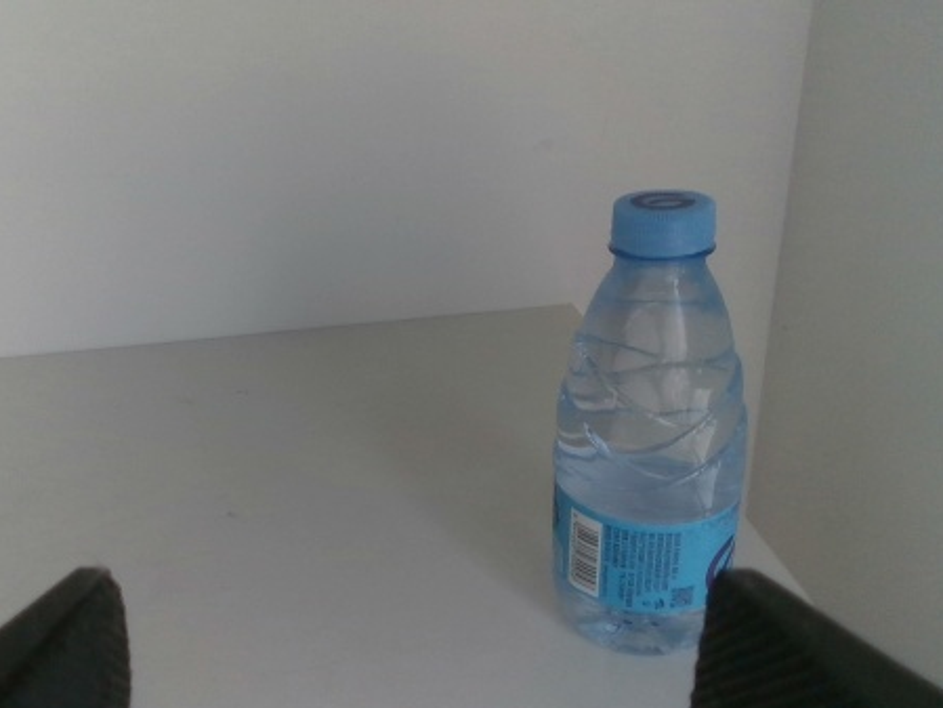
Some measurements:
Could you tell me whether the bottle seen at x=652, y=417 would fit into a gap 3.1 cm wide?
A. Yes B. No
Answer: B
